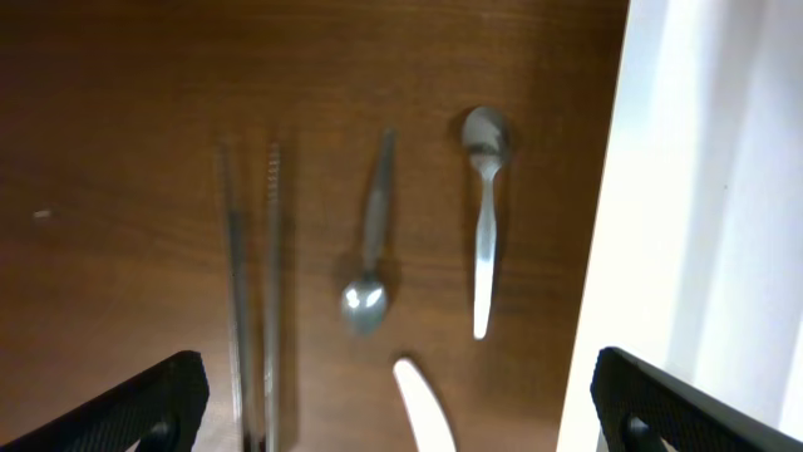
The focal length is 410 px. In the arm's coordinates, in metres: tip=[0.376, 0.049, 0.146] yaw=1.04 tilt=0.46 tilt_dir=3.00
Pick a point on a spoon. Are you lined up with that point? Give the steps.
Spoon: pixel (364, 301)
Where the gripper would land: (448, 273)
Offset right in the image ≈ -0.052 m
Offset up in the image ≈ -0.019 m
Image right, in the arm's axes = (cos(yaw), sin(yaw)) = (cos(1.04), sin(1.04)) = (0.506, 0.862)
Image up, in the arm's axes = (-sin(yaw), cos(yaw)) = (-0.862, 0.506)
Move = offset right × image right + offset up × image up = -0.052 × (0.506, 0.862) + (-0.019) × (-0.862, 0.506) = (-0.010, -0.054) m
Target = tip + move = (0.376, 0.049) + (-0.010, -0.054) = (0.366, -0.005) m
Distance to move = √((-0.010)² + (-0.054)²) = 0.055 m
Lined up (within 0.02 m)? 0.055 ≥ 0.02, so no
